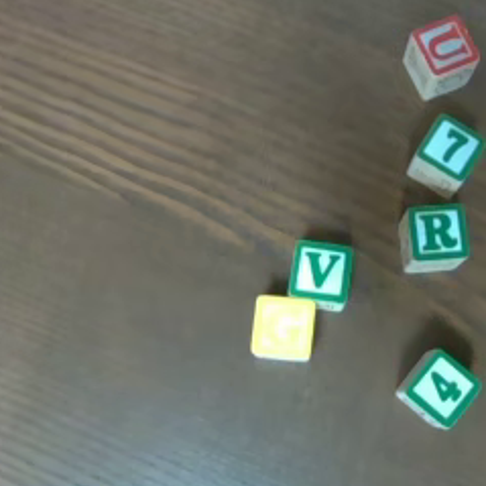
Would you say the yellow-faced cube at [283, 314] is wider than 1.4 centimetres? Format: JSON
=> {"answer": true}
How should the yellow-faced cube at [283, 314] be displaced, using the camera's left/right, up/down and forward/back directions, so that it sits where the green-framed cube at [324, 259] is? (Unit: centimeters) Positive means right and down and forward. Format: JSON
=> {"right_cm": 2.1, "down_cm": -2.8, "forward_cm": 0.5}
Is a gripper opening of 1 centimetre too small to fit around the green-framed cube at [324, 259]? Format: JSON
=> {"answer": true}
